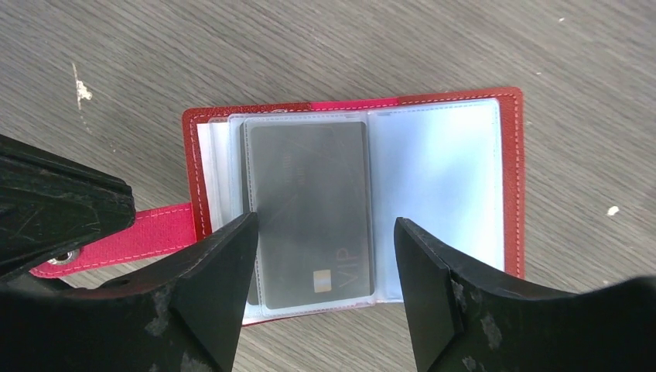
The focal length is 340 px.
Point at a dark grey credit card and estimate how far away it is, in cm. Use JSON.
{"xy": [306, 170], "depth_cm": 15.5}
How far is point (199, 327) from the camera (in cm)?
8.6
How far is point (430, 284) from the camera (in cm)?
9.7
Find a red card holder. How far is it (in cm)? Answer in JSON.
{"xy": [169, 228], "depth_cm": 15.8}
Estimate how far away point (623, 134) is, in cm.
16.0
